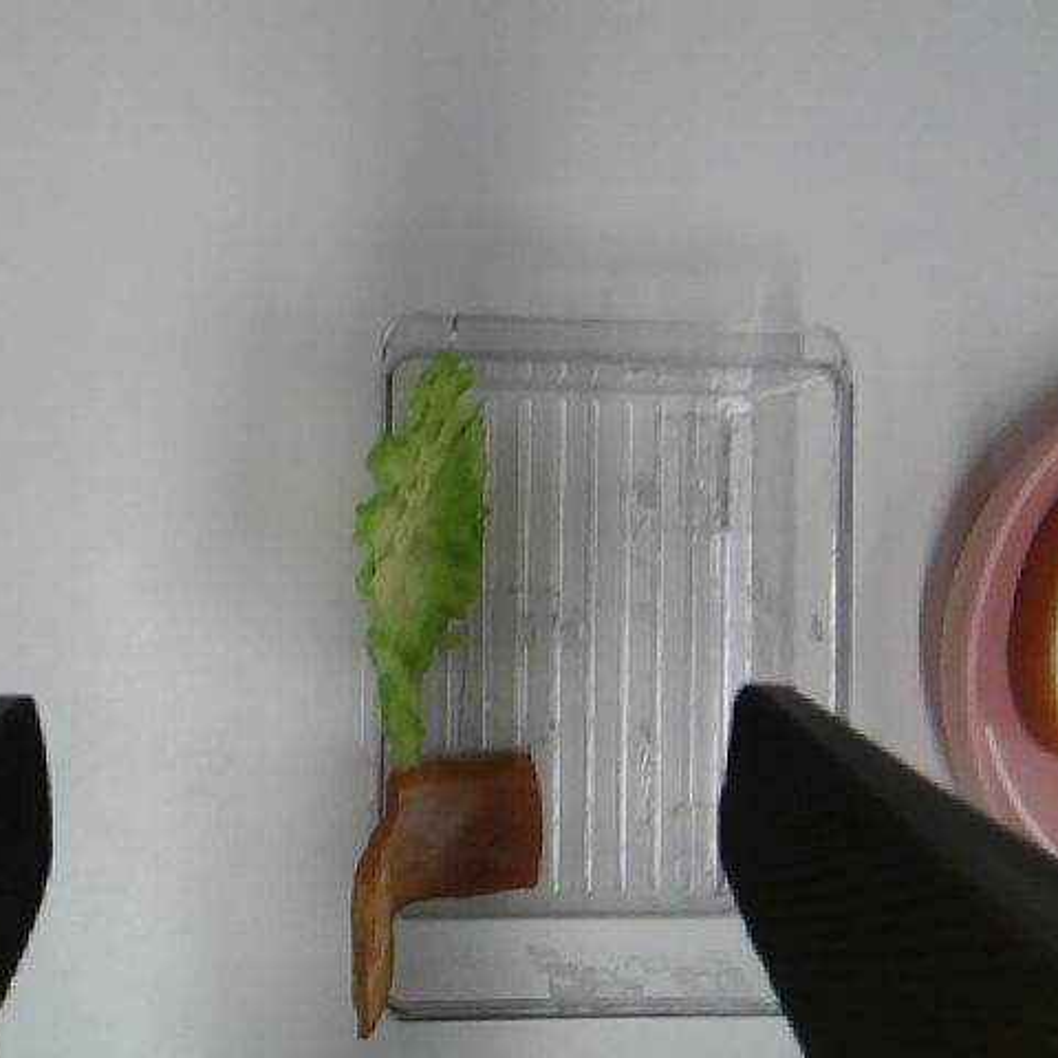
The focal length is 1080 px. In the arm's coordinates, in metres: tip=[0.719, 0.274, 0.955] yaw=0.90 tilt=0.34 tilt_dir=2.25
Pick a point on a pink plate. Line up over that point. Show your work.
Pink plate: at (1037, 792)
Going straight down, the gripper lands at: (313, 553)
Offset right in the picture ≈ 0.237 m
Offset up in the picture ≈ -0.074 m
Picture right, in the arm's axes = (cos(yaw), sin(yaw)) = (cos(0.90), sin(0.90)) = (0.622, 0.783)
Picture up, in the arm's axes = (-sin(yaw), cos(yaw)) = (-0.783, 0.622)
Move = offset right × picture right + offset up × picture up = 0.237 × (0.622, 0.783) + (-0.074) × (-0.783, 0.622) = (0.205, 0.140) m
Target = tip + move = (0.719, 0.274) + (0.205, 0.140) = (0.924, 0.414) m
Distance to move = √(0.205² + 0.140²) = 0.248 m
Lined up already (within 0.02 m)? 0.248 ≥ 0.02, so no
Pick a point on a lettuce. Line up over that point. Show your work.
Lettuce: at (415, 497)
Going straight down, the gripper lands at: (313, 553)
Offset right in the picture ≈ 0.026 m
Offset up in the picture ≈ 0.022 m
Picture right, in the arm's axes = (cos(yaw), sin(yaw)) = (cos(0.90), sin(0.90)) = (0.622, 0.783)
Picture up, in the arm's axes = (-sin(yaw), cos(yaw)) = (-0.783, 0.622)
Move = offset right × picture right + offset up × picture up = 0.026 × (0.622, 0.783) + 0.022 × (-0.783, 0.622) = (-0.001, 0.034) m
Target = tip + move = (0.719, 0.274) + (-0.001, 0.034) = (0.718, 0.308) m
Distance to move = √((-0.001)² + 0.034²) = 0.034 m
Lined up already (within 0.02 m)? 0.034 ≥ 0.02, so no
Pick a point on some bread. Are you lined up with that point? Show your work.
Bread: at (1052, 618)
Going straight down, the gripper lands at: (313, 553)
Offset right in the picture ≈ 0.230 m
Offset up in the picture ≈ -0.014 m
Picture right, in the arm's axes = (cos(yaw), sin(yaw)) = (cos(0.90), sin(0.90)) = (0.622, 0.783)
Picture up, in the arm's axes = (-sin(yaw), cos(yaw)) = (-0.783, 0.622)
Move = offset right × picture right + offset up × picture up = 0.230 × (0.622, 0.783) + (-0.014) × (-0.783, 0.622) = (0.154, 0.171) m
Target = tip + move = (0.719, 0.274) + (0.154, 0.171) = (0.873, 0.445) m
Distance to move = √(0.154² + 0.171²) = 0.230 m
Lined up (within 0.02 m)? 0.230 ≥ 0.02, so no
